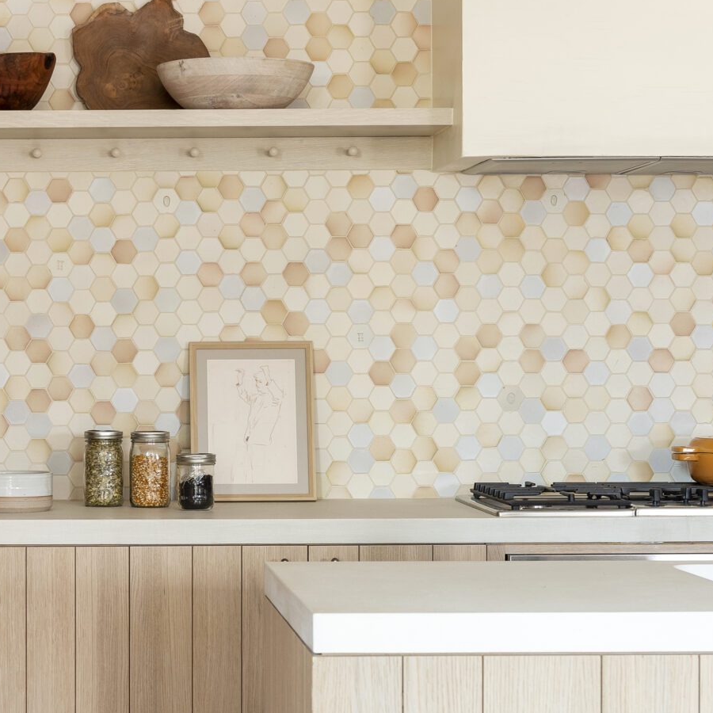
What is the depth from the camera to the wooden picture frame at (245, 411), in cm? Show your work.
Opposite edges: (250, 341), (250, 500)
Actual span across the line of sight ≈ 37.3 cm
Span in pixels = 500 - 341 = 159 px
Focal length ≈ 1570 px
Distance = focal length * actual span / span in pixels = 1570 * 37.3 / 159 = 368.3 cm
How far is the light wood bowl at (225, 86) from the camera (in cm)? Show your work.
Opposite edges: (158, 76), (311, 76)
Actual span across the line of sight ≈ 33.5 cm
Span in pixels = 311 - 158 = 153 px
Distance = focal length * actual span / span in pixels = 1570 * 33.5 / 153 = 343.8 cm
